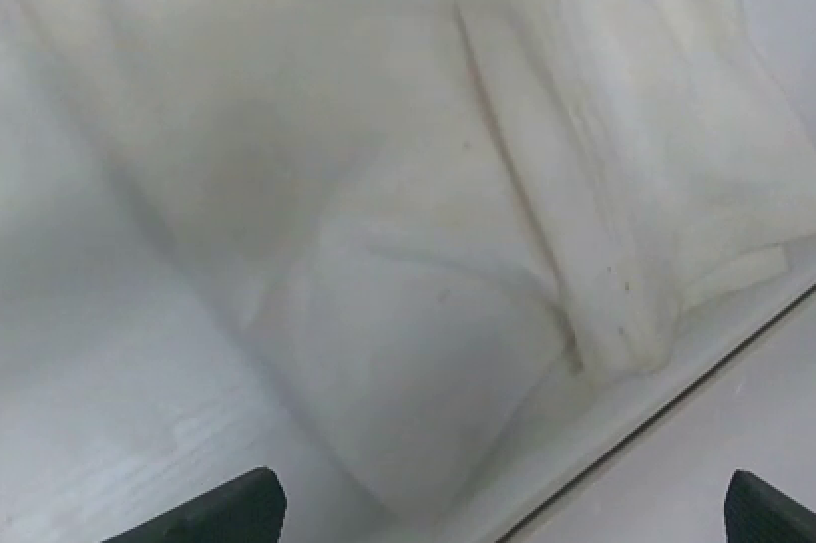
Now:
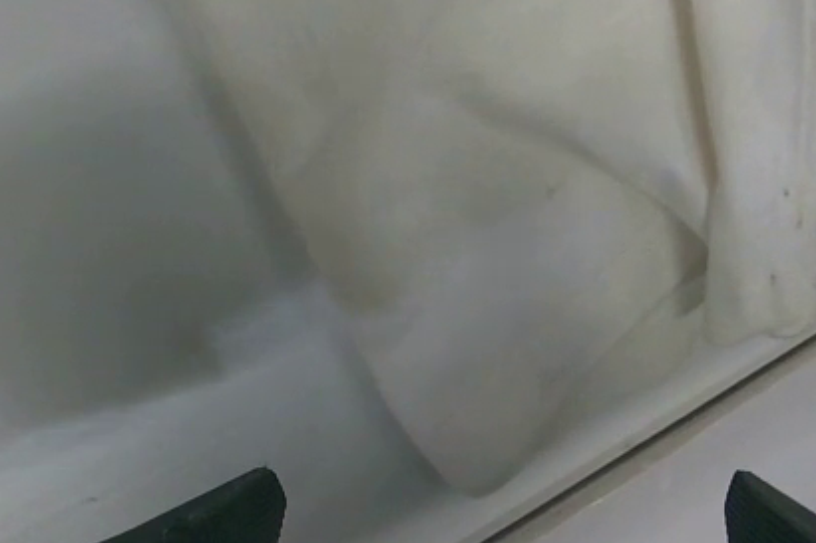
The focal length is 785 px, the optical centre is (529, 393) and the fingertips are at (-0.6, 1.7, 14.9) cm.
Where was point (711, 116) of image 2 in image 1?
[540, 227]
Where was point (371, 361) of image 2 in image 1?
[326, 432]
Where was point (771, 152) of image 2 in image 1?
[588, 243]
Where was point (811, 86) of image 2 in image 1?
[603, 196]
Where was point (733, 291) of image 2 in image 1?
[593, 346]
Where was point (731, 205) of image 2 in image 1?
[571, 285]
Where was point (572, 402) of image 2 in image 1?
[496, 452]
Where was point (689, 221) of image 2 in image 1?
[553, 302]
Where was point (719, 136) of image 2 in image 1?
[550, 239]
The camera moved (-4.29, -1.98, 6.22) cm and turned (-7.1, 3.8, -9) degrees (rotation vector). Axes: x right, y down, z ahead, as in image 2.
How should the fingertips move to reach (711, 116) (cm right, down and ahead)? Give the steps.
Same point in image 1: (540, 227)
Lens distortion: small
Without the rotation = (540, 227) rotated by (7.1, -3.8, 9) degrees = (522, 122)
Parallax in x = 522 - 711 = -189 px
Pixels from centre = 522 - 529 = -7 px
Depth = (focal length × move right - pixels from centre × move ahead) / parallax = (785 × (-4.29) - (-7) × 6.22) / (-189) = (-3367.65 - (-43.54)) / (-189) = -3324.11 / (-189) = 17.6 cm
Right of the camera = (x - centre x) × depth / focal length = (711 - 529) × 17.6 / 785 = 4.1 cm
Down from the camera = (y - centre y) × depth / focal length = (116 - 393) × 17.6 / 785 = -6.2 cm
Offset = (right, down, depth) - fingertips = (4.1, -6.2, 17.6) - (-0.6, 1.7, 14.9) = (4.7, -7.9, 2.7) cm
Between the fingers? no
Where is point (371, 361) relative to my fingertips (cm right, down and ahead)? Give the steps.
Same point in image 1: (326, 432)
Lens distortion: small
Without the rotation = (326, 432) rotated by (7.1, -3.8, 9) degrees = (273, 298)
Parallax in x = 273 - 371 = -98 px
Pixels from centre = 273 - 529 = -256 px
Depth = (focal length × move right - pixels from centre × move ahead) / parallax = (785 × (-4.29) - (-256) × 6.22) / (-98) = (-3367.65 - (-1592.32)) / (-98) = -1775.33 / (-98) = 18.1 cm
Right of the camera = (x - centre x) × depth / focal length = (371 - 529) × 18.1 / 785 = -3.6 cm
Down from the camera = (y - centre y) × depth / focal length = (361 - 393) × 18.1 / 785 = -0.7 cm
Offset = (right, down, depth) - fingertips = (-3.6, -0.7, 18.1) - (-0.6, 1.7, 14.9) = (-3.0, -2.4, 3.2) cm
Between the fingers? no
